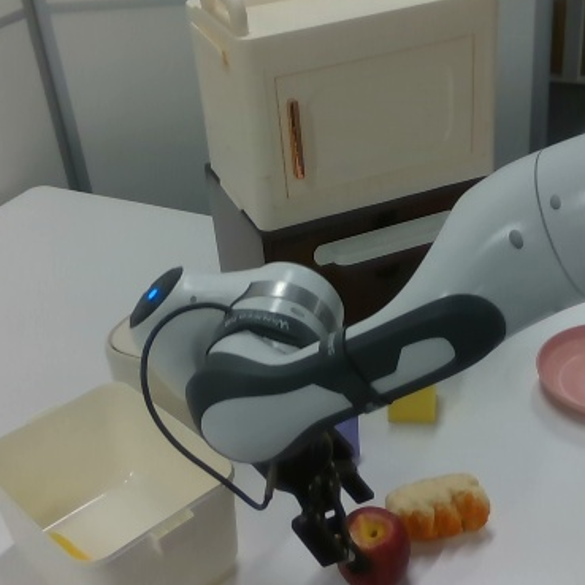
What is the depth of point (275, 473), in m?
0.889
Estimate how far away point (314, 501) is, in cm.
90.1
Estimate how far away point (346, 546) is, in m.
0.911
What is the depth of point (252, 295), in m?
0.774
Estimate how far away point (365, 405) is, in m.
0.694
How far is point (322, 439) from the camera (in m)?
0.901
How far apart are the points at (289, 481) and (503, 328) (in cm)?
31.8
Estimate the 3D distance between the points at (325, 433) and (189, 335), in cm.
18.7
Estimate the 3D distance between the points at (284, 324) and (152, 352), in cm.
13.3
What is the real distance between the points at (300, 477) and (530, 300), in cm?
33.0
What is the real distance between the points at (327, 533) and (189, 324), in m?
0.241
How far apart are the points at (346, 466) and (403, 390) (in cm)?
30.4
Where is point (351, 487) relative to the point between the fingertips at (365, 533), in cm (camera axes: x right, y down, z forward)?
-1.3, -4.2, 2.5
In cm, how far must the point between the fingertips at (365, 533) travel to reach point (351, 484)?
5.3
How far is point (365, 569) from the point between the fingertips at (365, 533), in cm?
5.4
